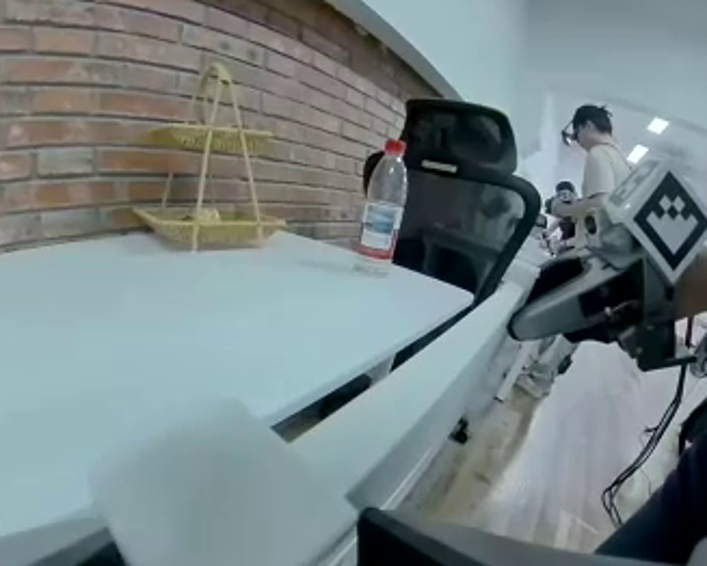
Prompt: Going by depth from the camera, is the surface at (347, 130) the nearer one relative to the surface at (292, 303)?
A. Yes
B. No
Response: B. No

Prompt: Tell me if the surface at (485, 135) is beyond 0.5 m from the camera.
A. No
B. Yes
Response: B. Yes

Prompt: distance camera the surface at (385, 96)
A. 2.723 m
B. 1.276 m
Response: B. 1.276 m

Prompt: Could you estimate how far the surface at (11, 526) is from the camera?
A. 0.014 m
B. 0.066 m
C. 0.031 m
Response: B. 0.066 m

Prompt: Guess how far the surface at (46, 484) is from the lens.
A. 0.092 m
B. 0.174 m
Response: A. 0.092 m

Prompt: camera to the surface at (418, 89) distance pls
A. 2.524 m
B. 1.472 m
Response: B. 1.472 m

